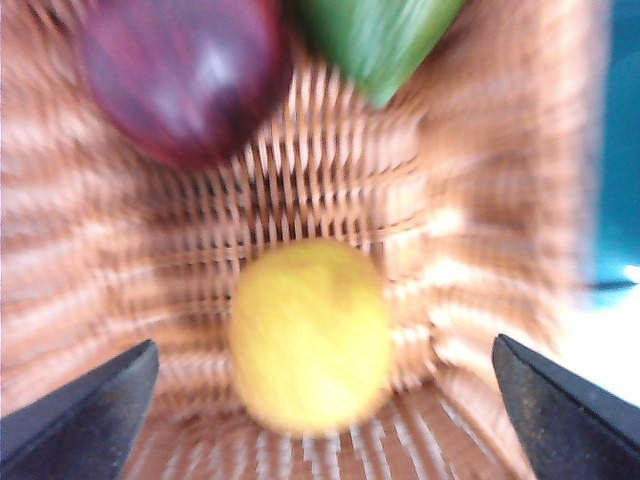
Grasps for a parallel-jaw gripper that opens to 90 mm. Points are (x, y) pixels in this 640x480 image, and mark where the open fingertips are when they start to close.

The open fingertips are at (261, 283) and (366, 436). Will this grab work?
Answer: No

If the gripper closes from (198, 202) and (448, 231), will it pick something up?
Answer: No

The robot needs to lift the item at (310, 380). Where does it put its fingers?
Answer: [[205, 313], [417, 320]]

